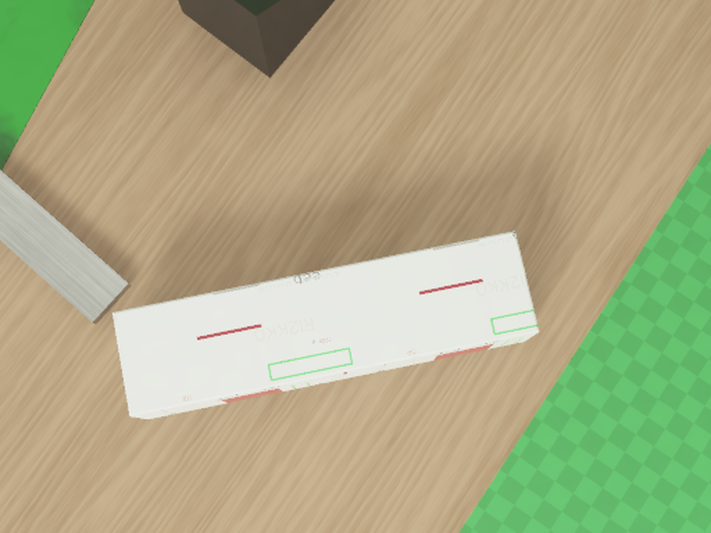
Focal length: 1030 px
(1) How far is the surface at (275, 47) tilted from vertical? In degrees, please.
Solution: 0
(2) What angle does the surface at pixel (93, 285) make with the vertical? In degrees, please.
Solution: 90
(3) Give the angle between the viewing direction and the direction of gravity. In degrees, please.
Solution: 10
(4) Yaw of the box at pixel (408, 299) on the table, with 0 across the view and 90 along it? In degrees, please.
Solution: 12
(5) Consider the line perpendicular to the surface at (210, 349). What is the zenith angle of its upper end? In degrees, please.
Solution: 0
